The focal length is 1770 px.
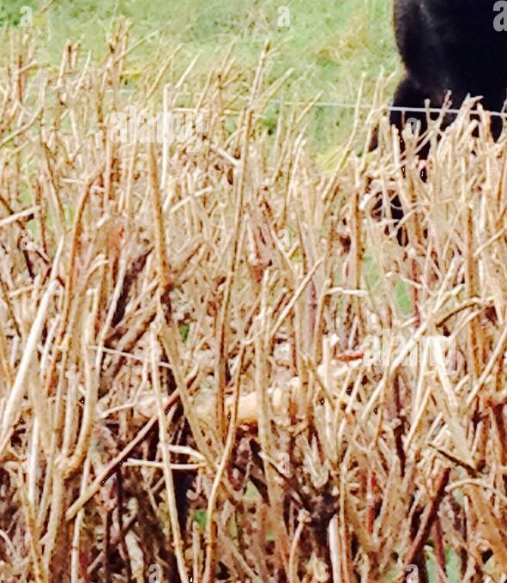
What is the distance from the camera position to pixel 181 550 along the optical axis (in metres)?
1.72

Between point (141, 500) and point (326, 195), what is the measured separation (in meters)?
0.56

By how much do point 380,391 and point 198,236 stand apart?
1.57ft

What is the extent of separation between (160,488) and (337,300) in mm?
552

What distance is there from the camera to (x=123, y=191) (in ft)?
7.07

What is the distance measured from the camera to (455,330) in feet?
5.86

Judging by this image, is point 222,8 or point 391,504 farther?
point 222,8

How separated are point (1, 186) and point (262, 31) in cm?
244

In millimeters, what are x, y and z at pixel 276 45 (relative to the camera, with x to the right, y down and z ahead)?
(58, -602, 4342)

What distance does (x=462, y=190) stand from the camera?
208 cm

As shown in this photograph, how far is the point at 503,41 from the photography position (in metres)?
4.94

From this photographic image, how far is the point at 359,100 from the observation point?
2.47 m

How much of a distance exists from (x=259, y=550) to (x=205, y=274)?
48 cm

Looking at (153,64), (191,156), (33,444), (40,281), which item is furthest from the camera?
(153,64)

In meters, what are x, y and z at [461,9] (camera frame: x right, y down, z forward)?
(0.58, -0.78, 4.90)

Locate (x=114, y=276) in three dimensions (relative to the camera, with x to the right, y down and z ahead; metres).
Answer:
(-0.17, -0.02, 2.16)

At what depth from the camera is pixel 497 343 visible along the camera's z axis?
5.85 ft

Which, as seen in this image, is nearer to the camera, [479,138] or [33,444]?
[33,444]

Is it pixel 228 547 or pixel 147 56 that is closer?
pixel 228 547

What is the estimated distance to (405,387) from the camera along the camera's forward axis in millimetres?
2082

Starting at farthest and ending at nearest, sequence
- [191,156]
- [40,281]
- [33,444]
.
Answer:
1. [191,156]
2. [40,281]
3. [33,444]

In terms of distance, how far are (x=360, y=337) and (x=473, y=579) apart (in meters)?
0.56

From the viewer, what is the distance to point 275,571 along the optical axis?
1.83 meters
